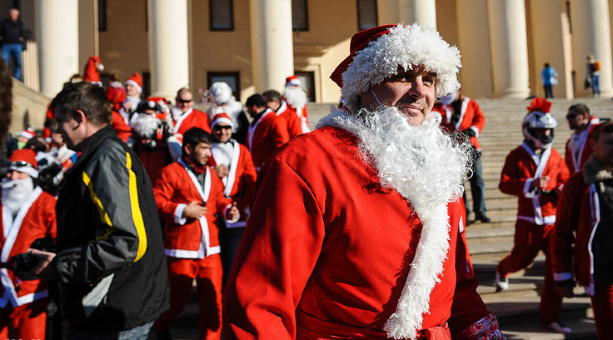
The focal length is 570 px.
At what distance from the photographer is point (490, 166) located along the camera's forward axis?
11625mm

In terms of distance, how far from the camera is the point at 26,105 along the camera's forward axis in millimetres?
11922

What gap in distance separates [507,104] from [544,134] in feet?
43.3

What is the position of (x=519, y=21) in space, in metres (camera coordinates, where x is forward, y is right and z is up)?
(21.34, 8.04, 5.62)

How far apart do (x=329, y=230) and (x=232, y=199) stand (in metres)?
4.09

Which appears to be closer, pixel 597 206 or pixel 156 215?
pixel 156 215

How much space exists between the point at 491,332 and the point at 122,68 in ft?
82.5

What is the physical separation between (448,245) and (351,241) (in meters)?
0.43

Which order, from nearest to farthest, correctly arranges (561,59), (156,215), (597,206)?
1. (156,215)
2. (597,206)
3. (561,59)

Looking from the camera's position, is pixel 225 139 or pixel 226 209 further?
pixel 225 139

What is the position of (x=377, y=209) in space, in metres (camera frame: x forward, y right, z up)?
(1.99, 0.25, -0.14)

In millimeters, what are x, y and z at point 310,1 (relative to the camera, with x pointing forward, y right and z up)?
(27344, 214, 8154)

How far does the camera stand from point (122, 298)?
119 inches

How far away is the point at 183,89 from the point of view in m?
8.30

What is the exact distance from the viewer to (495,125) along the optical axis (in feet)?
50.9

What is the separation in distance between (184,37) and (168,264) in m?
14.0

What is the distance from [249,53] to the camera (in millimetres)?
26641

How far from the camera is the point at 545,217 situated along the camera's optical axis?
6.41m

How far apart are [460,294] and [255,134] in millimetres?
5461

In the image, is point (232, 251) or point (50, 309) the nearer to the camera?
point (50, 309)

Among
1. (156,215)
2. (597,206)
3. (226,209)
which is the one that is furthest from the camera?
(226,209)

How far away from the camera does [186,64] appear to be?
18.0 meters

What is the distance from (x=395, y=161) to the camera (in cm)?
205
